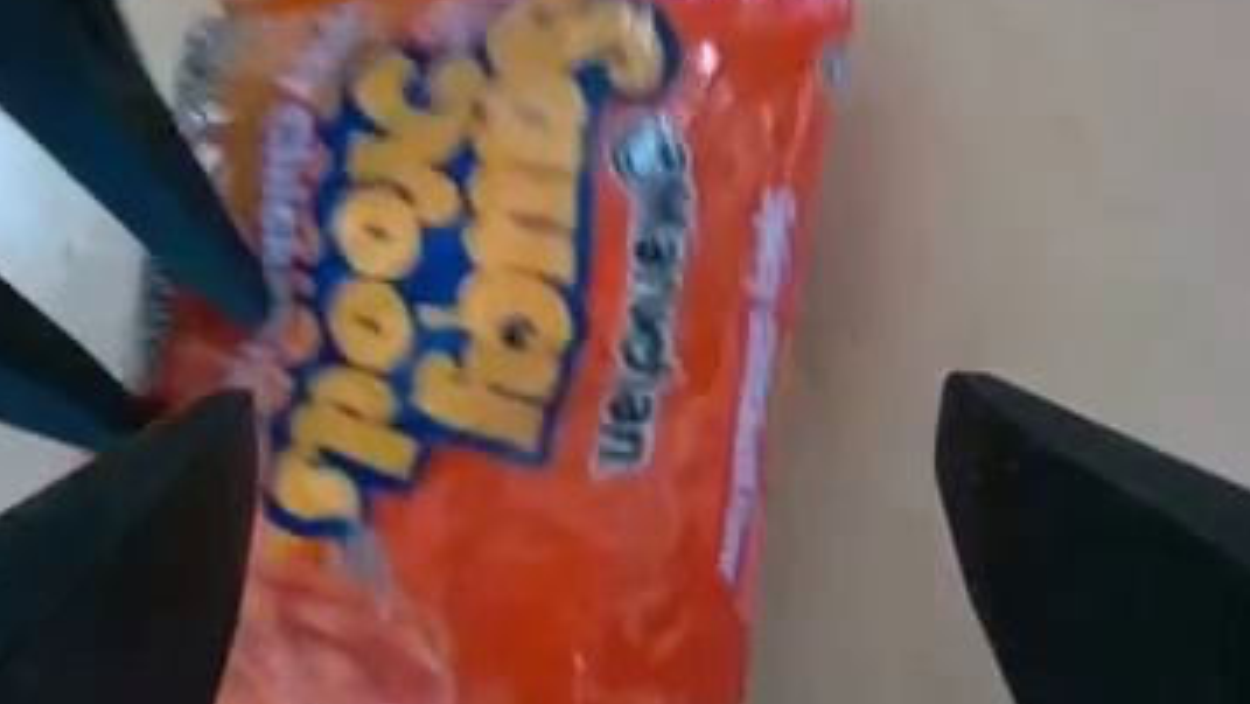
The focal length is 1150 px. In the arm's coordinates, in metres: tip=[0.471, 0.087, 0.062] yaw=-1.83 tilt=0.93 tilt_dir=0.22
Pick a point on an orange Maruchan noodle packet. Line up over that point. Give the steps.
Orange Maruchan noodle packet: pixel (505, 120)
Going straight down, the gripper lands at: (737, 511)
Error right in the image: about -0.022 m
Error up in the image: about 0.054 m
Image right, in the arm's axes = (cos(yaw), sin(yaw)) = (cos(-1.83), sin(-1.83)) = (-0.256, -0.967)
Image up, in the arm's axes = (-sin(yaw), cos(yaw)) = (0.967, -0.256)
Move = error right * image right + error up * image up = -0.022 * (-0.256, -0.967) + 0.054 * (0.967, -0.256) = (0.058, 0.007) m
Goal = tip + move = (0.471, 0.087) + (0.058, 0.007) = (0.529, 0.094) m
Length of the move = sqrt(0.058^2 + 0.007^2) = 0.058 m
Already lined up (within 0.02 m)? 0.058 >= 0.02, so no
